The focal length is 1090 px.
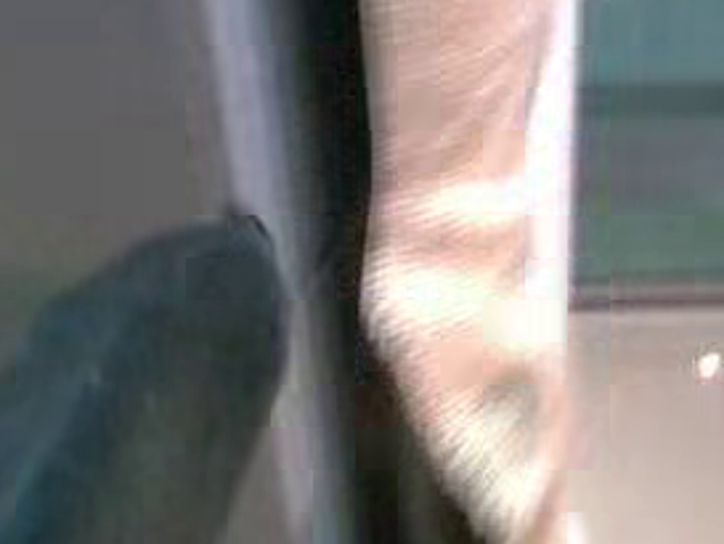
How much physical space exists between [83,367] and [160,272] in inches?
0.56

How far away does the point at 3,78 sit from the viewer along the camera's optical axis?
138mm

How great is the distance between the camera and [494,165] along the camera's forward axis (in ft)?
0.474

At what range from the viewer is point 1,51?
0.449 feet

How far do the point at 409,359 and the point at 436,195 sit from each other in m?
0.025

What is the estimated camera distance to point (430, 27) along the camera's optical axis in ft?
0.437

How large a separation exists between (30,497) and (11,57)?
0.086 meters

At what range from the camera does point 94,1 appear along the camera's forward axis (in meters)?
0.133

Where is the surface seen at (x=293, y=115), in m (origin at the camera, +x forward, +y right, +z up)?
(0.143, -0.009, 0.021)

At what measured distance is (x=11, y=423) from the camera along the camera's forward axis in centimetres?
6.9

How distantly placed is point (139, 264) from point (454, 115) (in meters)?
0.064

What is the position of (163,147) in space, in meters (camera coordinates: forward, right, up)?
(0.143, -0.025, 0.016)

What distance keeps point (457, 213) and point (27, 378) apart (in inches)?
3.31

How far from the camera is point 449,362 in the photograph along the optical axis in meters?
0.156

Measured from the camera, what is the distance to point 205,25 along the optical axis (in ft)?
0.440

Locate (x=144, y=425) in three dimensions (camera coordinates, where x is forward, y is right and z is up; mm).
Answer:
(73, -14, -10)

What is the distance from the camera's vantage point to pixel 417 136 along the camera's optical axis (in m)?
0.143

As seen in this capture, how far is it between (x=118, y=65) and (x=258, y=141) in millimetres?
19
